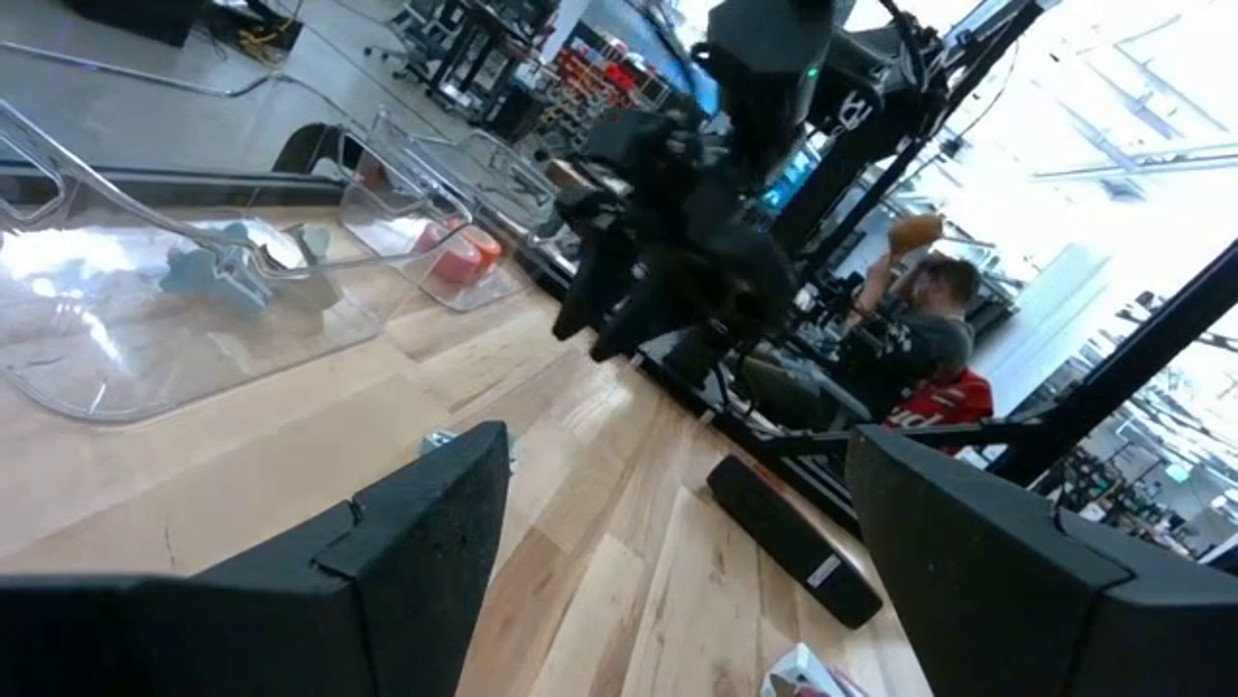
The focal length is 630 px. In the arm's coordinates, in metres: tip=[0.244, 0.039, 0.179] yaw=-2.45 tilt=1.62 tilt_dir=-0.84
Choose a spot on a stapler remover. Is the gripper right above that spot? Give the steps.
Stapler remover: at (215, 272)
Going straight down, the gripper lands: below the picture
Offset right in the picture ≈ -0.197 m
Offset up in the picture ≈ 0.263 m
Picture right, in the arm's axes = (cos(yaw), sin(yaw)) = (cos(-2.45), sin(-2.45)) = (-0.770, -0.638)
Picture up, in the arm's axes = (-sin(yaw), cos(yaw)) = (0.638, -0.770)
Move = offset right × picture right + offset up × picture up = -0.197 × (-0.770, -0.638) + 0.263 × (0.638, -0.770) = (0.319, -0.077) m
Goal = tip + move = (0.244, 0.039) + (0.319, -0.077) = (0.563, -0.038) m
Distance to move = √(0.319² + (-0.077)²) = 0.328 m
Lined up (within 0.02 m)? 0.328 ≥ 0.02, so no
